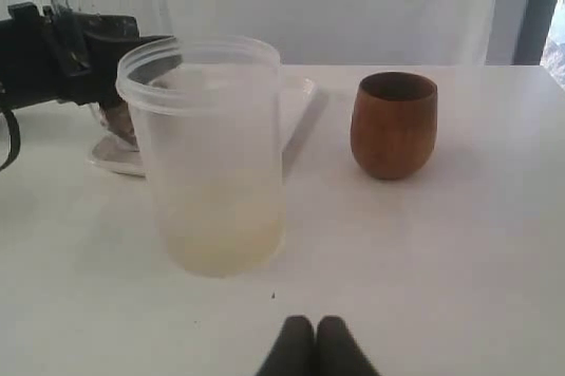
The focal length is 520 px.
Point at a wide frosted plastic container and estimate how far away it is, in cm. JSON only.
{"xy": [203, 95], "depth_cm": 27.9}
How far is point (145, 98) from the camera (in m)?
0.28
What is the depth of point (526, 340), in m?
0.32
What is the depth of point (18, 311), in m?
0.34
